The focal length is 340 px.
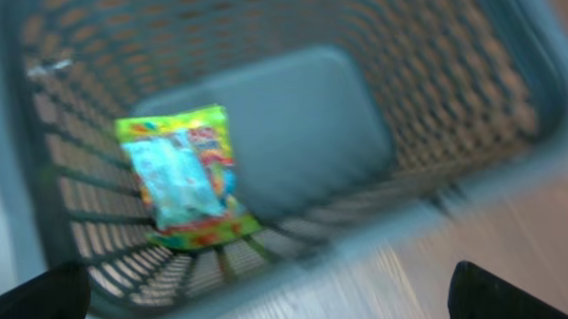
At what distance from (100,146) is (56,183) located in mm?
115

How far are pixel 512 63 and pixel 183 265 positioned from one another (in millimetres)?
373

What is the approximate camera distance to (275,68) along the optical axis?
51.9cm

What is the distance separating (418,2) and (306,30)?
14.8cm

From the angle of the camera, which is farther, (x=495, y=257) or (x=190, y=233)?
(x=495, y=257)

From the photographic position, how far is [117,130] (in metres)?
0.42

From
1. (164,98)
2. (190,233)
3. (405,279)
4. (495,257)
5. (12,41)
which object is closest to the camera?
(12,41)

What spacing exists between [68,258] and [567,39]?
0.41 m

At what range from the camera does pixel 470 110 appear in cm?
37.0

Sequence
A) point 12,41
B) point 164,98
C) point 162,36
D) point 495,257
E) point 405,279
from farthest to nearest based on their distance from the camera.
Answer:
1. point 495,257
2. point 405,279
3. point 164,98
4. point 162,36
5. point 12,41

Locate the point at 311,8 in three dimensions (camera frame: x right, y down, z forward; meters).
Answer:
(0.035, -0.192, 0.437)

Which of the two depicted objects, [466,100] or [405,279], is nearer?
[466,100]

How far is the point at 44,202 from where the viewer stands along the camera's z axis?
0.21m

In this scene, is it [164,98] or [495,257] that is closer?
[164,98]

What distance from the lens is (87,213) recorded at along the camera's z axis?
26.1cm

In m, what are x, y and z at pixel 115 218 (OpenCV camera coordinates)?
(-0.158, 0.055, 0.312)

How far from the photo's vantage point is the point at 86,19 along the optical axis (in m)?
0.30

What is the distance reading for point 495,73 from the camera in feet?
1.10

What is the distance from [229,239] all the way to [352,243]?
0.24m

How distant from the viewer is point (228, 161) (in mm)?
458

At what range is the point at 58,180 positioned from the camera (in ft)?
0.79

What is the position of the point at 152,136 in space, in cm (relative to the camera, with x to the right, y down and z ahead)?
(-17.1, -2.9, 43.5)

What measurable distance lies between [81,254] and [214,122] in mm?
273
